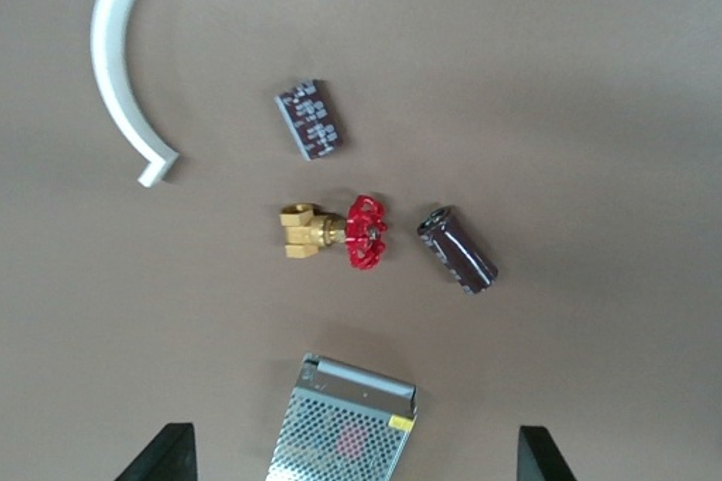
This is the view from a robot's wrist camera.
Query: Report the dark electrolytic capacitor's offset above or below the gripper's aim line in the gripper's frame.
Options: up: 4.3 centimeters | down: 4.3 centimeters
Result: up: 4.3 centimeters
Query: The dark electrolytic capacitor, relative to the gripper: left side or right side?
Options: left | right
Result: right
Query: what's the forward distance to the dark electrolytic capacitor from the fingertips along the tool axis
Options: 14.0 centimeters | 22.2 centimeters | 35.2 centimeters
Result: 22.2 centimeters
